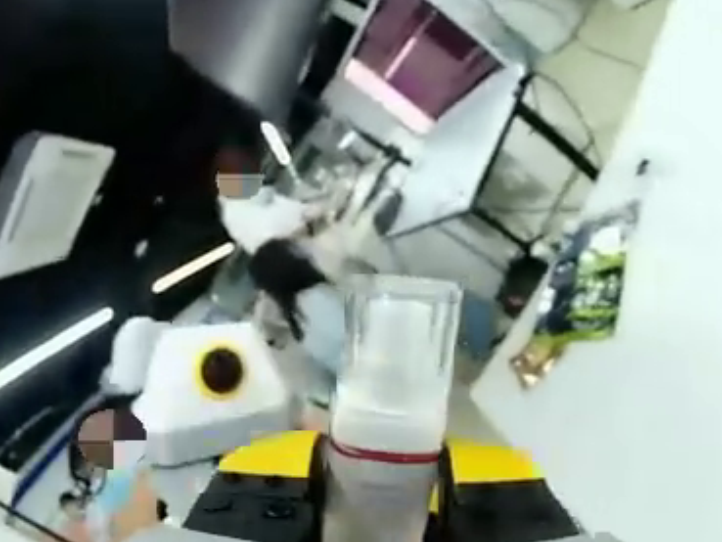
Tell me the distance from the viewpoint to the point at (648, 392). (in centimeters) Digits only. 24.5
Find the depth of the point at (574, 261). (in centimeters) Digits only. 41.7
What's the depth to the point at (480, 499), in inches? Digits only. 3.0
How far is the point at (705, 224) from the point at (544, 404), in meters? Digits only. 0.219
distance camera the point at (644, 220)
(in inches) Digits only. 13.4
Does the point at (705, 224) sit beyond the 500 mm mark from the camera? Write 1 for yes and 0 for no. 0
